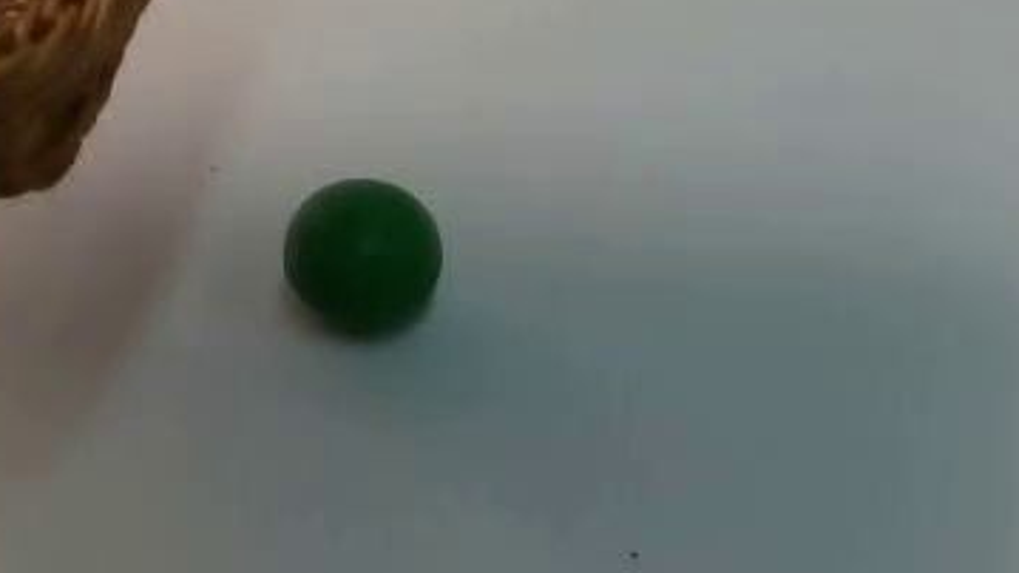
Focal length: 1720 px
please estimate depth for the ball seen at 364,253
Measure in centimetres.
47.9 cm

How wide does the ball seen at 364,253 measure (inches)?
1.7 in

